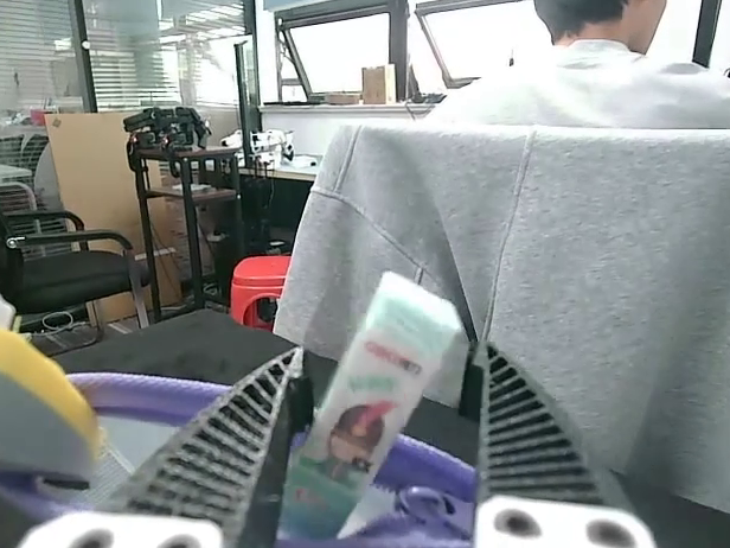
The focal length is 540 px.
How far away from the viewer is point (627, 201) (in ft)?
1.468

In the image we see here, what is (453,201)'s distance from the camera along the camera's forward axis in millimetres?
526

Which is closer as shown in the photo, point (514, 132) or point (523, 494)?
point (523, 494)

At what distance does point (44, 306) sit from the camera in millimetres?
1666

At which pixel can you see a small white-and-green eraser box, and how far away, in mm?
[373,407], 117 mm

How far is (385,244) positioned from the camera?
0.579 m

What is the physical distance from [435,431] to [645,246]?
23.0 cm

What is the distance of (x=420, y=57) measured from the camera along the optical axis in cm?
253.7

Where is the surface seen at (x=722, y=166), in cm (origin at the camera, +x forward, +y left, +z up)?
(42.1, -27.7, 8.3)

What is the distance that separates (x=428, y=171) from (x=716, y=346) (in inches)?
11.47

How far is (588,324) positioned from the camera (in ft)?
1.552

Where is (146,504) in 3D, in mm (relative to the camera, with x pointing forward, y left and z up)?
(82, 33, -35)

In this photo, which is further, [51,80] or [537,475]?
[51,80]

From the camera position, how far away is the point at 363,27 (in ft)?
8.933

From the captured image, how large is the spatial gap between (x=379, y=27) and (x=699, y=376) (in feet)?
8.459

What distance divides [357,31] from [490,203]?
100.06 inches

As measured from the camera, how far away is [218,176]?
2415 mm

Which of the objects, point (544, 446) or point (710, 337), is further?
point (710, 337)
